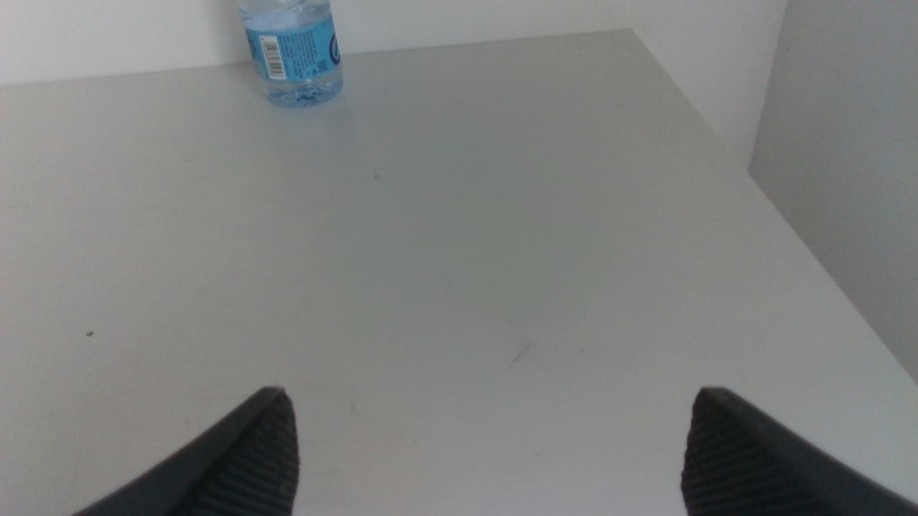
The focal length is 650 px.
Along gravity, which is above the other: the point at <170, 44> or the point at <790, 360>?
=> the point at <170, 44>
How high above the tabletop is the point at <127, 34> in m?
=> 0.035 metres
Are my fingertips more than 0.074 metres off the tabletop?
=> yes
